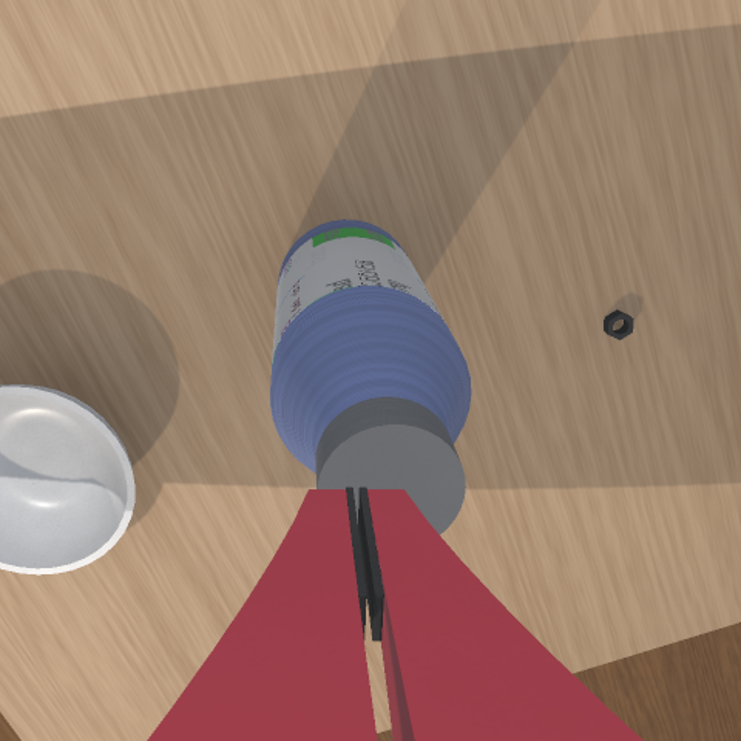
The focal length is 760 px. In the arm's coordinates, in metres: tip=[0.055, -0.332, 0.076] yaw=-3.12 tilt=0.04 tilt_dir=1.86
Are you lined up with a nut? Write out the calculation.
Nut: at (622, 329)
Where the gripper would land: (350, 468)
Gap right in the image ~ 0.117 m
Gap up in the image ~ -0.022 m (measured parallel to the ground, though from here the point appears above the landing spot)
Image right, in the arm's axes = (cos(yaw), sin(yaw)) = (cos(-3.12), sin(-3.12)) = (-1.000, -0.022)
Image up, in the arm's axes = (-sin(yaw), cos(yaw)) = (0.022, -1.000)
Move = gap right * image right + gap up * image up = 0.117 * (-1.000, -0.022) + (-0.022) * (0.022, -1.000) = (-0.117, 0.019) m
Goal = tip + move = (0.055, -0.332) + (-0.117, 0.019) = (-0.062, -0.313) m
Length of the move = sqrt((-0.117)**2 + 0.019**2) = 0.119 m
Lined up (within 0.02 m)? 0.119 >= 0.02, so no
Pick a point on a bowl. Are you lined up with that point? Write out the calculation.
Bowl: at (25, 479)
Where the gripper would land: (350, 468)
Gap right in the image ~ -0.122 m
Gap up in the image ~ -0.087 m
Image right, in the arm's axes = (cos(yaw), sin(yaw)) = (cos(-3.12), sin(-3.12)) = (-1.000, -0.022)
Image up, in the arm's axes = (-sin(yaw), cos(yaw)) = (0.022, -1.000)
Move = gap right * image right + gap up * image up = -0.122 * (-1.000, -0.022) + (-0.087) * (0.022, -1.000) = (0.120, 0.090) m
Goal = tip + move = (0.055, -0.332) + (0.120, 0.090) = (0.175, -0.242) m
Length of the move = sqrt(0.120**2 + 0.090**2) = 0.150 m
Lined up (within 0.02 m)? 0.150 >= 0.02, so no
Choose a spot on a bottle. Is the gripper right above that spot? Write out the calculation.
Bottle: at (368, 371)
Where the gripper would land: (350, 468)
Gap right in the image ~ 0.005 m
Gap up in the image ~ 0.011 m
Image right, in the arm's axes = (cos(yaw), sin(yaw)) = (cos(-3.12), sin(-3.12)) = (-1.000, -0.022)
Image up, in the arm's axes = (-sin(yaw), cos(yaw)) = (0.022, -1.000)
Move = gap right * image right + gap up * image up = 0.005 * (-1.000, -0.022) + 0.011 * (0.022, -1.000) = (-0.005, -0.011) m
Goal = tip + move = (0.055, -0.332) + (-0.005, -0.011) = (0.050, -0.343) m
Length of the move = sqrt((-0.005)**2 + (-0.011)**2) = 0.012 m
Lined up (within 0.02 m)? 0.012 < 0.02, so yes
